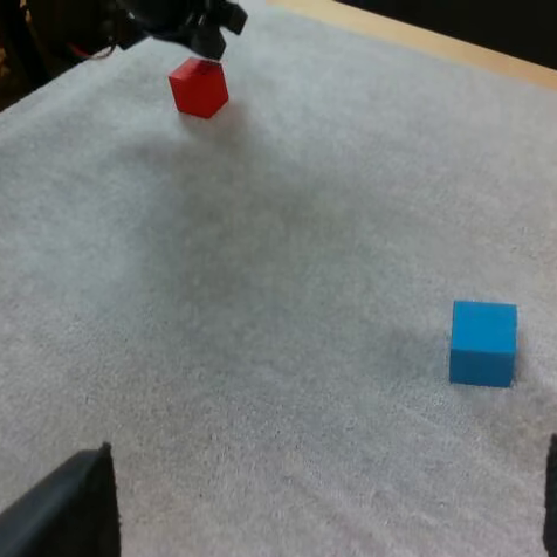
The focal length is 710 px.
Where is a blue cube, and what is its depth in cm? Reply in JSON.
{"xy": [483, 338], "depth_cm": 45.4}
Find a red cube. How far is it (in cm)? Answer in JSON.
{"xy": [197, 81], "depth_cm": 68.3}
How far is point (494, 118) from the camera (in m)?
0.659
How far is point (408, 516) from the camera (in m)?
0.421
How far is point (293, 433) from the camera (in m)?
0.467
